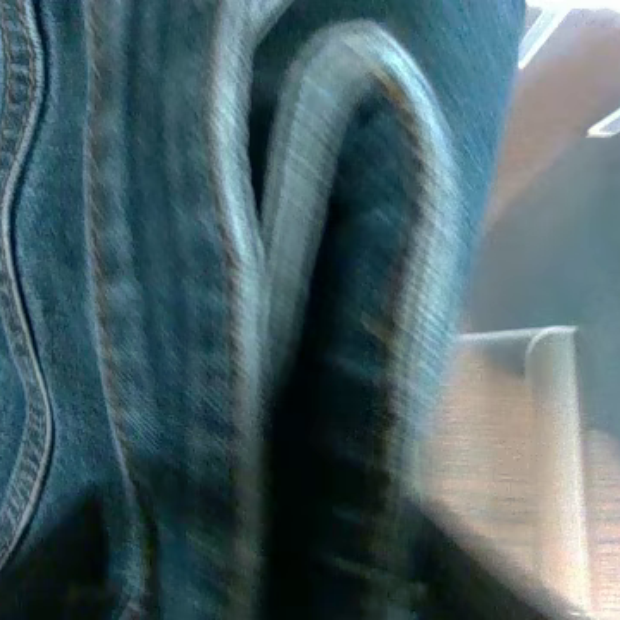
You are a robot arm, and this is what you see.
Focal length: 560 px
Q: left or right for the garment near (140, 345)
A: Left.
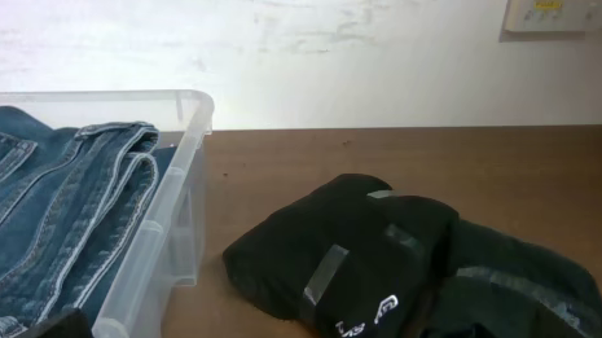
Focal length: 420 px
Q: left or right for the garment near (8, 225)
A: Left.
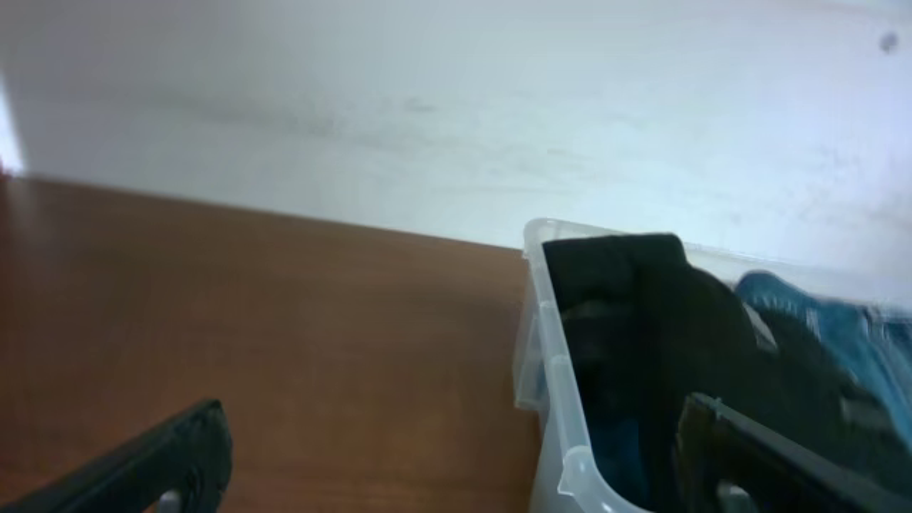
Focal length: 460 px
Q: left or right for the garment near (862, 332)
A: Right.
